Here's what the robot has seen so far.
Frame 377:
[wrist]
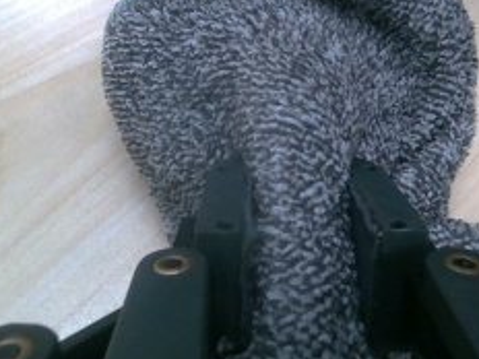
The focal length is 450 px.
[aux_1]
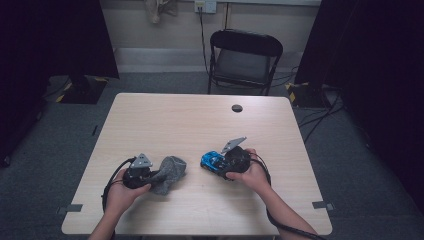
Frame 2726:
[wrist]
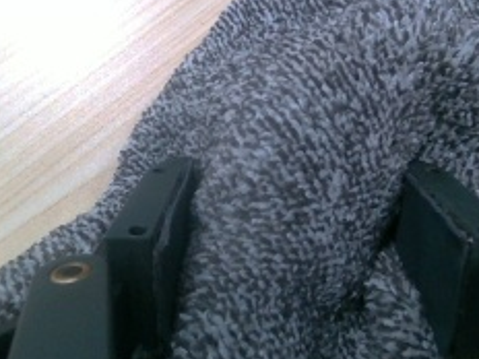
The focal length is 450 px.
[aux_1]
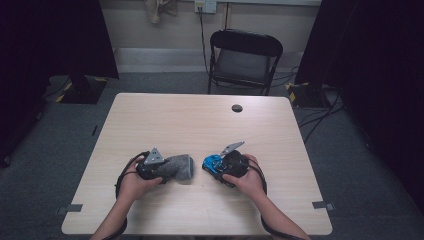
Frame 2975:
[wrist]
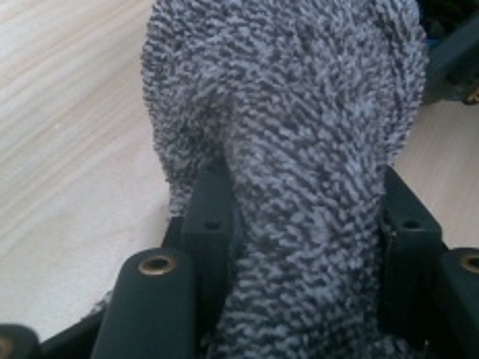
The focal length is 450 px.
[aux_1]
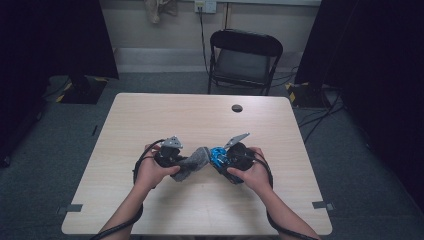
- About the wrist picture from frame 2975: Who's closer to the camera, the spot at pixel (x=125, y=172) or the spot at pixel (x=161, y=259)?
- The spot at pixel (x=161, y=259)
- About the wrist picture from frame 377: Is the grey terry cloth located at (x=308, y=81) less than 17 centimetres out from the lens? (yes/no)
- Yes
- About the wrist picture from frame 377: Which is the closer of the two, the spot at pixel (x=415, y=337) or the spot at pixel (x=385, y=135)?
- The spot at pixel (x=415, y=337)
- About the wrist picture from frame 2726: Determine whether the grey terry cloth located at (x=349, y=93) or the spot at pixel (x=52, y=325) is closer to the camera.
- The spot at pixel (x=52, y=325)
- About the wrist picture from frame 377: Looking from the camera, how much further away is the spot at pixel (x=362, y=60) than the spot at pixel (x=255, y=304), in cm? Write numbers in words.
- Four centimetres
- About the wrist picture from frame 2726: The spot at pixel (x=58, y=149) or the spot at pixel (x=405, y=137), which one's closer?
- The spot at pixel (x=405, y=137)
